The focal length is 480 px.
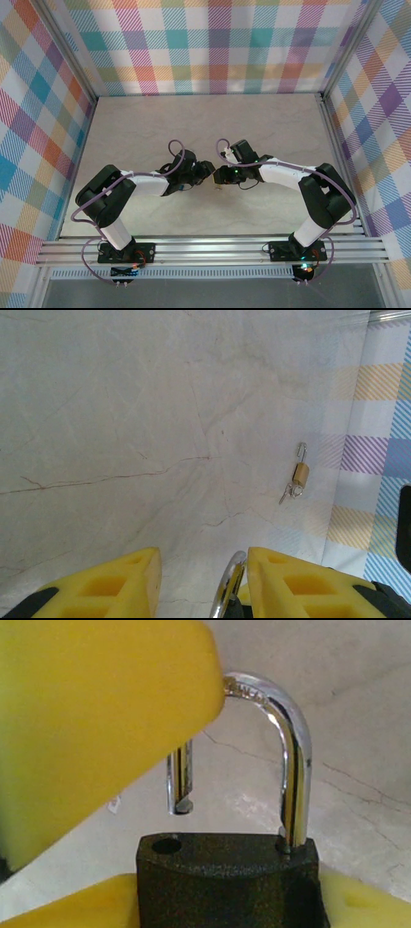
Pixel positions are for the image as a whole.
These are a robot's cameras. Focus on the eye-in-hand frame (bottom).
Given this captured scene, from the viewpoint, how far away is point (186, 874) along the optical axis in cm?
8.0

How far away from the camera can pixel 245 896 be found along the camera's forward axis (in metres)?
0.080

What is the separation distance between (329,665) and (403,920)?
0.230 ft

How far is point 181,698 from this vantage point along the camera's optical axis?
6.5 cm

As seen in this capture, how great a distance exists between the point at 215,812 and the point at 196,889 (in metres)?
0.075

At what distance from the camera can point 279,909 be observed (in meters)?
0.082

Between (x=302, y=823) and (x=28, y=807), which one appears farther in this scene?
(x=302, y=823)

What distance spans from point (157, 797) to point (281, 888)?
0.095 meters

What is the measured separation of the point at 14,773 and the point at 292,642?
0.096 m

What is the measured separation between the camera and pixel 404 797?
11.8 centimetres

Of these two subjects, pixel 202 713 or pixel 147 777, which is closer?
pixel 202 713

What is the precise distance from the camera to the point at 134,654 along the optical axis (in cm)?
6.0

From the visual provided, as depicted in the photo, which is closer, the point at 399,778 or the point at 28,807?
the point at 28,807

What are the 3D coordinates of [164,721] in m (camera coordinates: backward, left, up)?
(-0.064, 0.005, 0.007)

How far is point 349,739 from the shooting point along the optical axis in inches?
4.87

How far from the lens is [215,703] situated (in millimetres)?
71

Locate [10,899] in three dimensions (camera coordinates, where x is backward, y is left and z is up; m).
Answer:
(-0.245, 0.095, -0.061)
